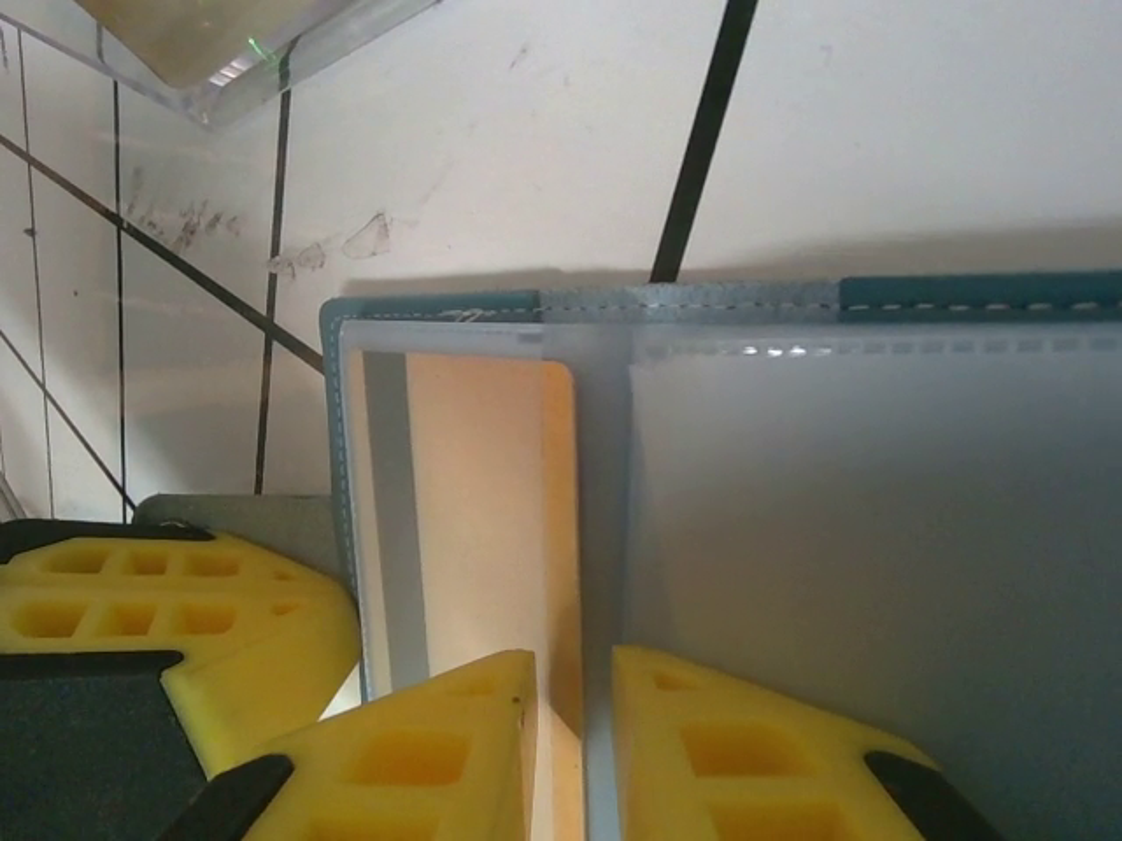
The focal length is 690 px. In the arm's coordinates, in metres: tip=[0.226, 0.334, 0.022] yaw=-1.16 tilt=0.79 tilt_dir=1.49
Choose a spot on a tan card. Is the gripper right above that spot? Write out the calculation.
Tan card: at (481, 508)
Where the gripper would land: (576, 683)
Error right in the image ≈ -0.018 m
Error up in the image ≈ 0.021 m
Image right, in the arm's axes = (cos(yaw), sin(yaw)) = (cos(-1.16), sin(-1.16)) = (0.399, -0.917)
Image up, in the arm's axes = (-sin(yaw), cos(yaw)) = (0.917, 0.399)
Move = error right · image right + error up · image up = -0.018 · (0.399, -0.917) + 0.021 · (0.917, 0.399) = (0.012, 0.025) m
Target = tip + move = (0.226, 0.334) + (0.012, 0.025) = (0.238, 0.359) m
Distance to move = √(0.012² + 0.025²) = 0.028 m
Lined up (within 0.02 m)? 0.028 ≥ 0.02, so no
